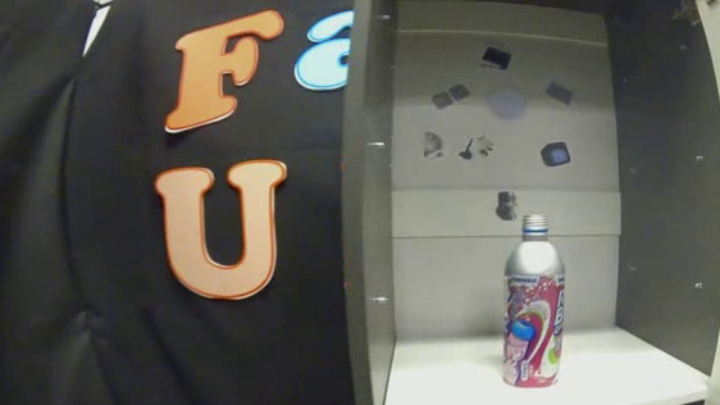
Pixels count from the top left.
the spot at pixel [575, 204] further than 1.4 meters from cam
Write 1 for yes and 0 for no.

0

